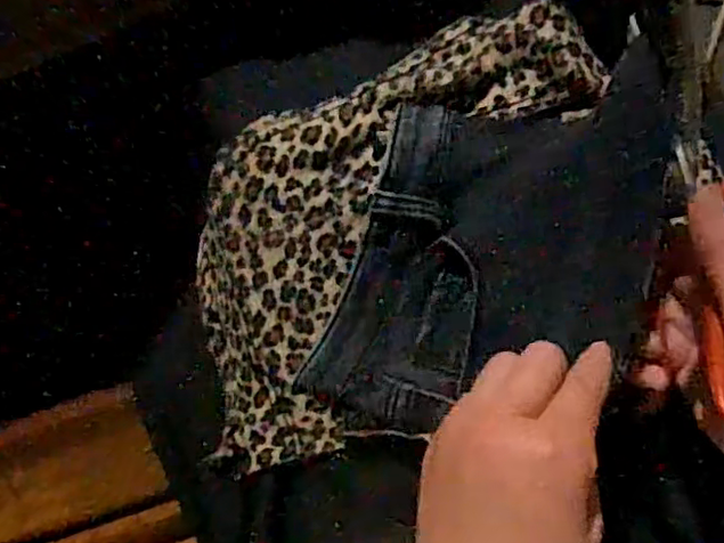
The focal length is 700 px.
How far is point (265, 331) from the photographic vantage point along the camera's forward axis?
42.5 centimetres

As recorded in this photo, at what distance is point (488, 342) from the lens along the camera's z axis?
38.1 centimetres

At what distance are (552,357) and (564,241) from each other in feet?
0.309

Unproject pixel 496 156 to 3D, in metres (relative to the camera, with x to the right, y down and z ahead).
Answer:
(0.077, -0.065, 0.404)

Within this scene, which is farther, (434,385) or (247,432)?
(247,432)

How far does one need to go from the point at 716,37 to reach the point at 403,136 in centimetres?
55.3

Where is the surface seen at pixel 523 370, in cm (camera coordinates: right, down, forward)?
(7.0, 4.3, 30.6)

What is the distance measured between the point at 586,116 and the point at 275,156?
0.181 m

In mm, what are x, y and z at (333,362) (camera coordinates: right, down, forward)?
(-17, 54, 416)

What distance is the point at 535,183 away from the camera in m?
0.394

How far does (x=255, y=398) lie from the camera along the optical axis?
43.3 centimetres

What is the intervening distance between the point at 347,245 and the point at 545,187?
4.71 inches

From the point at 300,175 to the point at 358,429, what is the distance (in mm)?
155

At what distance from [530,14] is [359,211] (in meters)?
0.152

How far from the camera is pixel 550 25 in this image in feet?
1.350

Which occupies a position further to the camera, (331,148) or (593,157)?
(331,148)

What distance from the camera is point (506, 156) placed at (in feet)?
1.320

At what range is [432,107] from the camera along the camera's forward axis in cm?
41.3

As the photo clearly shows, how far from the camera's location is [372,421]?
0.406 metres

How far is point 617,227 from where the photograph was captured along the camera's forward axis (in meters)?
0.371

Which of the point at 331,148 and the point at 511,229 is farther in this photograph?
the point at 331,148
